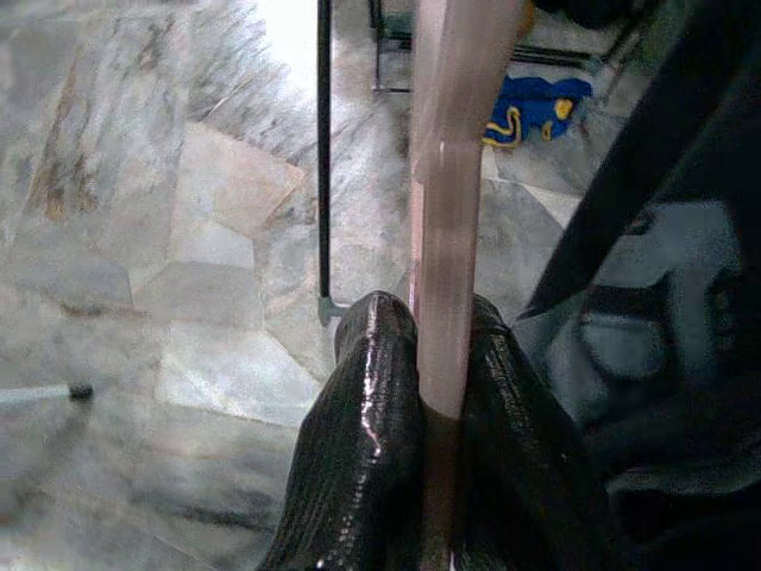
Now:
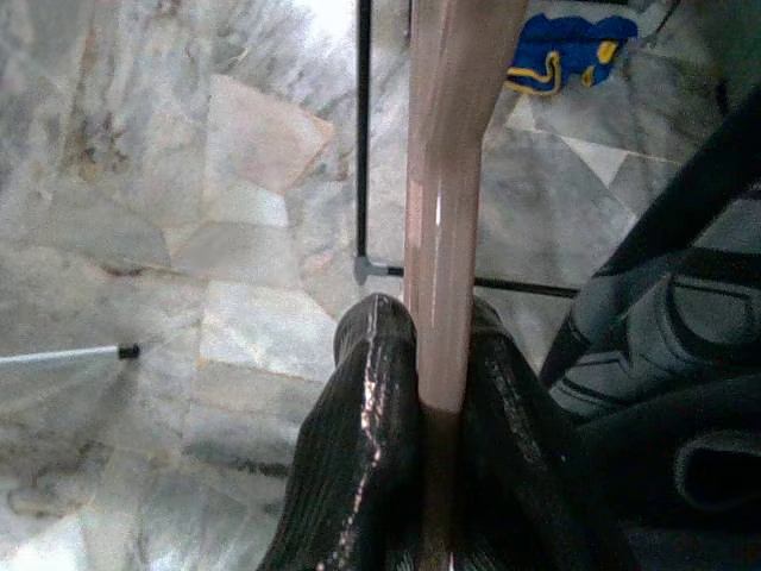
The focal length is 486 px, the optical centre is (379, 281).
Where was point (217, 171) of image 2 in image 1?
[185, 213]
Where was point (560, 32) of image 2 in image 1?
[521, 90]
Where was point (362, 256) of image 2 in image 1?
[325, 297]
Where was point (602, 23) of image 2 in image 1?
[559, 83]
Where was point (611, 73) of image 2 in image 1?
[569, 128]
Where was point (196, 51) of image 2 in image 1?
[173, 100]
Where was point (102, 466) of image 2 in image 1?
[41, 517]
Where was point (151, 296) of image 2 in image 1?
[109, 337]
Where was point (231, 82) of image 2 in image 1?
[205, 129]
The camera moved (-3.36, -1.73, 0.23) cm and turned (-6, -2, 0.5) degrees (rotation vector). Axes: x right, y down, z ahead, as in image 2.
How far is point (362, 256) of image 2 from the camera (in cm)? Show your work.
Match in image 1: (325, 297)
Lens distortion: small
With the camera's turn undone = (325, 297) rotated by (6, 2, -0.5) degrees = (342, 246)
Shift in x = 342 - 362 = -20 px
Pixels from centre = 342 - 379 = -37 px
Depth = (focal length * move right - pixels from centre * move ahead) / shift = (486 * (-3.36) - (-37) * 0.23) / (-20) = (-1632.96 - (-8.51)) / (-20) = -1624.45 / (-20) = 81.2 cm
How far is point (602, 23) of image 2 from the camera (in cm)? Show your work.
Match in image 1: (559, 83)
Lens distortion: small
With the camera's turn undone = (559, 83) rotated by (6, 2, -0.5) degrees = (586, 16)
Shift in x = 586 - 602 = -16 px
Pixels from centre = 586 - 379 = 207 px
Depth = (focal length * move right - pixels from centre * move ahead) / shift = (486 * (-3.36) - 207 * 0.23) / (-16) = (-1632.96 - 47.61) / (-16) = -1680.57 / (-16) = 105.0 cm
